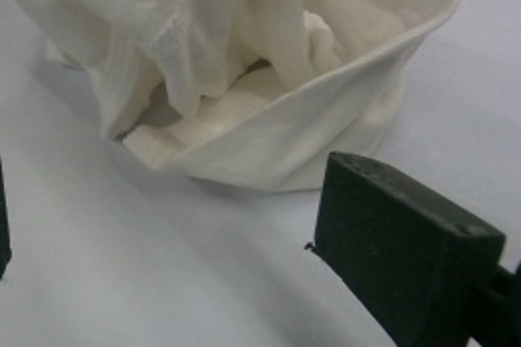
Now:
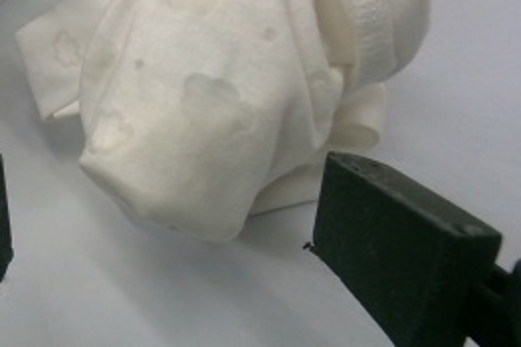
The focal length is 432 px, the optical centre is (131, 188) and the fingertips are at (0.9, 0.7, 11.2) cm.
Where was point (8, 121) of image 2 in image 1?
[12, 77]
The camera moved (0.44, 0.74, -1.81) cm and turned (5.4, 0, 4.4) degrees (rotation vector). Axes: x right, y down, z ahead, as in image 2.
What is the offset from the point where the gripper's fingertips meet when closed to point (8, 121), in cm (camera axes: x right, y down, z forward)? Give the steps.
Match in image 1: (12, 77)
Lens distortion: small
With the camera's turn undone = (12, 77) rotated by (-5.4, 0, -4.4) degrees = (8, 129)
Disparity in y = 129 - 121 = 8 px, too small to triangulate
Estimated depth ~ 28.5 cm
Right of the camera = (x - centre x) * depth / focal length = (8 - 131) * 28.5 / 432 = -8.1 cm
Down from the camera = (y - centre y) * depth / focal length = (121 - 188) * 28.5 / 432 = -4.4 cm
Offset = (right, down, depth) - fingertips = (-8.1, -4.4, 28.5) - (0.9, 0.7, 11.2) = (-9.0, -5.1, 17.3) cm
Would the fingertips close on that exact spot? no
